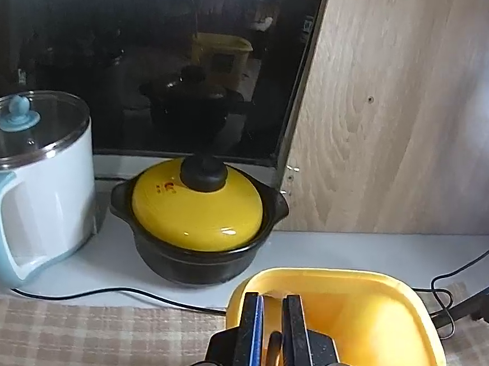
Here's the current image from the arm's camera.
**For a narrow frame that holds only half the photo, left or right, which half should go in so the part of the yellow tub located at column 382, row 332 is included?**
right

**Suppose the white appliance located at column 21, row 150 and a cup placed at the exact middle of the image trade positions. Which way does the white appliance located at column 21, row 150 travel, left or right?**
right

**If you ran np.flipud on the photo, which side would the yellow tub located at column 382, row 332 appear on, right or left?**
right

